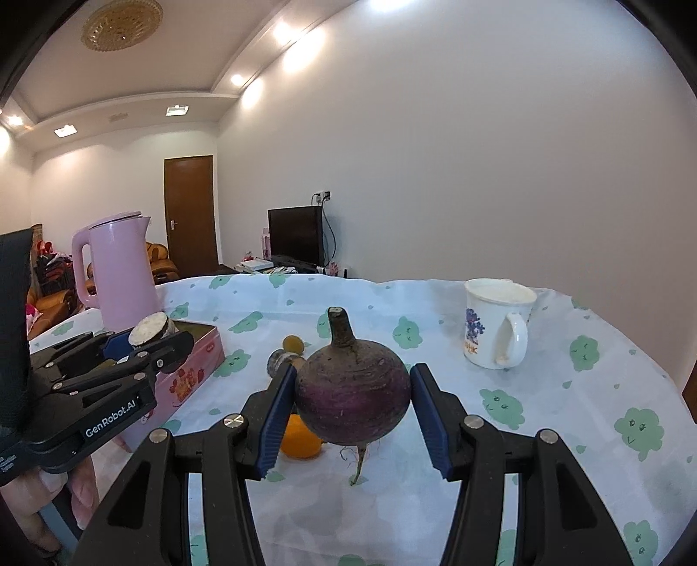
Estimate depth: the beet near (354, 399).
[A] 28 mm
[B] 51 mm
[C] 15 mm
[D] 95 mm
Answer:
D
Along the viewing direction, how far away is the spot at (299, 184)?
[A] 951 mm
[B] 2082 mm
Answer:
B
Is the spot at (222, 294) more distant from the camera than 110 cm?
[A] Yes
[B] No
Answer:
B
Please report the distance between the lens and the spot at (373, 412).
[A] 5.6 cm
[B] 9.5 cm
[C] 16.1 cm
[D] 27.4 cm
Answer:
B
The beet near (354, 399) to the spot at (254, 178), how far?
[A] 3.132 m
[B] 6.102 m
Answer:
A
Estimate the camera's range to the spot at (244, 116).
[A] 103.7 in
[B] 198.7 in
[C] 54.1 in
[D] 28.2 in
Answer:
A
